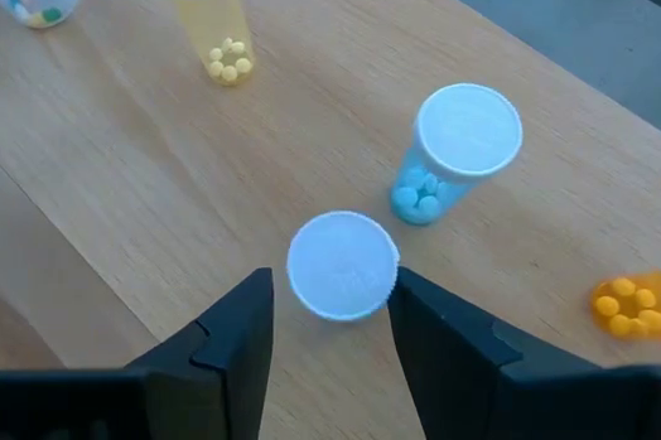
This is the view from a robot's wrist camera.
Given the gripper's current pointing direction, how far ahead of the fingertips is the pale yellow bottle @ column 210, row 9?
About 5.7 centimeters.
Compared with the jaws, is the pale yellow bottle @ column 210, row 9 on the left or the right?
The answer is left.
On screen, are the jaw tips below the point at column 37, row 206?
Yes.
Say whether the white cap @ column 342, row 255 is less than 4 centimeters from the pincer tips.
yes
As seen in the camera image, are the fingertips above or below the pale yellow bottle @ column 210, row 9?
In the camera image, the fingertips are below the pale yellow bottle @ column 210, row 9.
